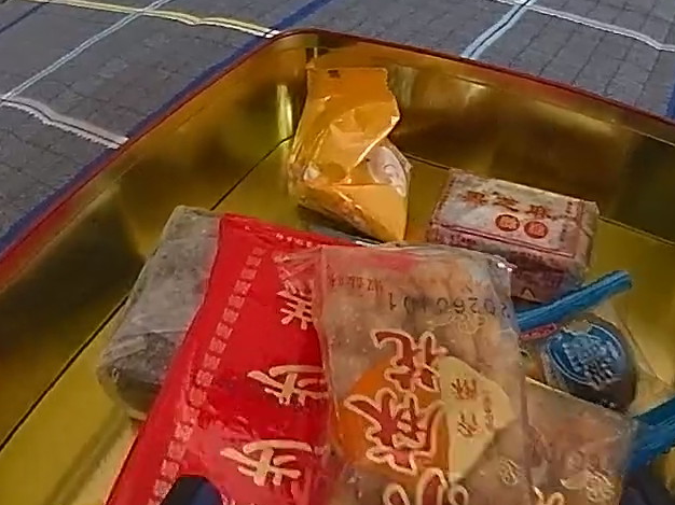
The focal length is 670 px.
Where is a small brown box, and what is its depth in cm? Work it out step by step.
Location: (511, 228)
Opposite edges: (430, 219), (589, 259)
Apparent size = √((589 − 430)² + (259 − 219)²) = 164 px
Real size ≈ 4.9 cm
Depth = focal length × real size ÷ apparent size = 670 × 4.9 ÷ 164 = 20.0 cm
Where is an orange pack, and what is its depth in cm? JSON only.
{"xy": [348, 140], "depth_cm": 19.9}
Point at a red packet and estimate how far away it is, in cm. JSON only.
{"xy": [243, 400], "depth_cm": 14.1}
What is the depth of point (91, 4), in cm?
37.6
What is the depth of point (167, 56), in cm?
31.7
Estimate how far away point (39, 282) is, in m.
0.163
